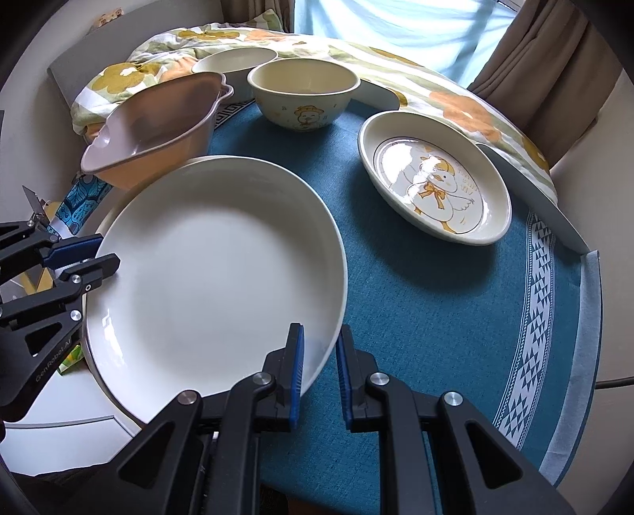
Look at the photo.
1. What's the depth of the point at x=337, y=202 in this frame?
(A) 9.3 centimetres (B) 4.3 centimetres (C) 19.9 centimetres (D) 2.0 centimetres
C
2. What's the depth of the point at x=461, y=138 in this frame?
(A) 37.7 centimetres (B) 64.9 centimetres (C) 21.9 centimetres
C
3. What's the depth of the point at x=471, y=216 in this frame?
(A) 78.1 centimetres (B) 20.1 centimetres (C) 39.7 centimetres
B
4. What's the depth of the point at x=207, y=180 in this frame?
(A) 16.3 centimetres (B) 8.3 centimetres (C) 5.9 centimetres (D) 11.6 centimetres
A
5. What's the depth of the point at x=375, y=100 in this frame?
(A) 24.7 centimetres (B) 15.5 centimetres
A
6. What's the depth of the point at x=230, y=273 in this frame?
(A) 7.8 centimetres (B) 15.8 centimetres (C) 3.9 centimetres
B
7. Give the depth of the point at x=373, y=410 relative to the camera.
(A) 23.8 centimetres (B) 44.9 centimetres (C) 12.7 centimetres (D) 6.7 centimetres
D
8. Not the pixel distance, the real one: how far is the point at x=461, y=138 from the point at x=373, y=410?
(A) 29.3 centimetres (B) 72.4 centimetres (C) 46.0 centimetres (D) 18.6 centimetres
A
